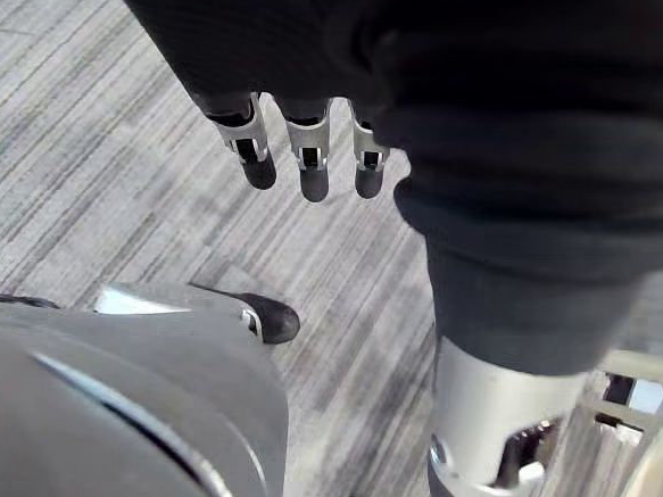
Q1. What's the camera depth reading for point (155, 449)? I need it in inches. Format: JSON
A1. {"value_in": 3.9}

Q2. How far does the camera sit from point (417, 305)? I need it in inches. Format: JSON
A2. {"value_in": 25.0}

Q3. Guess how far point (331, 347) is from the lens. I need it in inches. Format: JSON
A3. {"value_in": 22.7}

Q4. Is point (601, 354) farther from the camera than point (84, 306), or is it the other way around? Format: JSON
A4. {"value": "point (84, 306)"}

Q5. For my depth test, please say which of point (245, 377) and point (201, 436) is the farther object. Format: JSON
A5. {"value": "point (245, 377)"}

